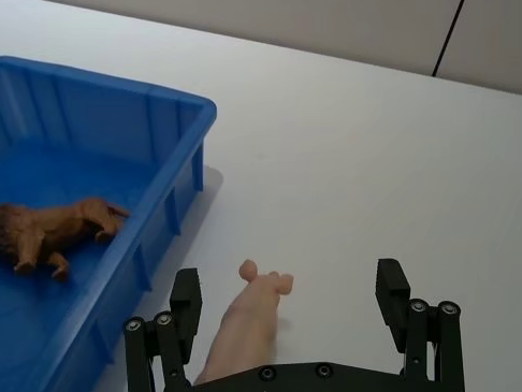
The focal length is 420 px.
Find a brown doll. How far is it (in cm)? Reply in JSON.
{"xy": [246, 336], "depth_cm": 19.8}
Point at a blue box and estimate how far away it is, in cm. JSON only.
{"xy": [35, 134], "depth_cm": 34.6}
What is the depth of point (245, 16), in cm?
52.8
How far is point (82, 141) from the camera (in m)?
0.343
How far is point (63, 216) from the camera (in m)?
0.266
